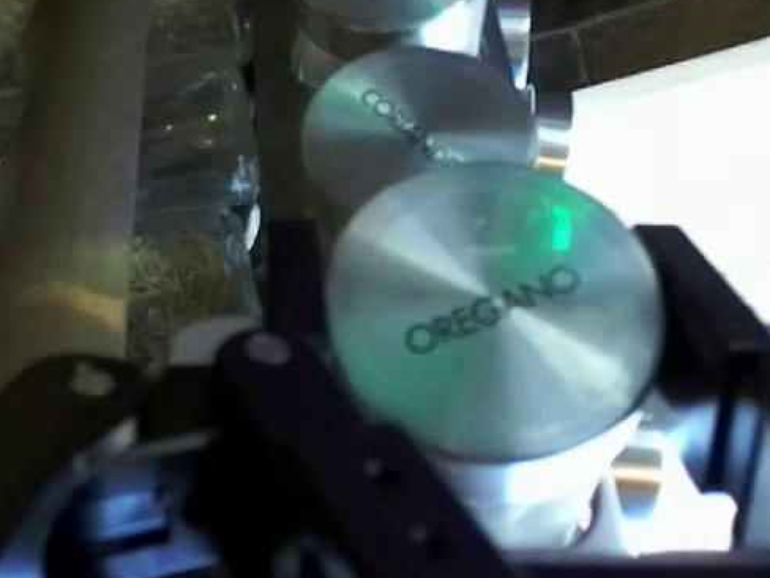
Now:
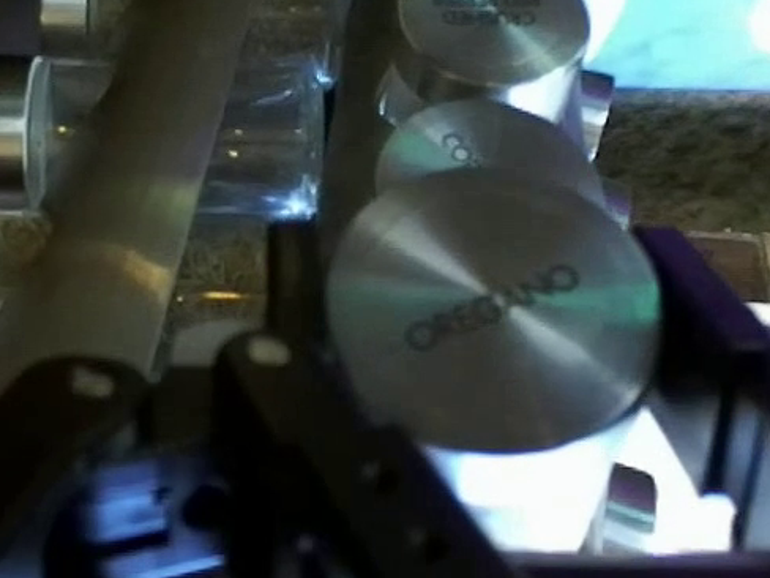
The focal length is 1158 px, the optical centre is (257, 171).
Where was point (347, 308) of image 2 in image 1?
moved
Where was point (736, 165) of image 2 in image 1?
out of view
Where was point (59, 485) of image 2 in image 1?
on the gripper
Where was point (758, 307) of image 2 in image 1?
out of view
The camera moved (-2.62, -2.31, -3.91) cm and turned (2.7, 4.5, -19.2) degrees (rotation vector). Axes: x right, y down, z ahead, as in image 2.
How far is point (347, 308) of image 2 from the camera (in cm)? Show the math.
Same point in image 1: it moved, so can't triangulate
Depth by eye ~ 14.6 cm
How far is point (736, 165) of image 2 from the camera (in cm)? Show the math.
Same point in image 1: out of view, so can't triangulate
Depth by eye ~ 51.0 cm
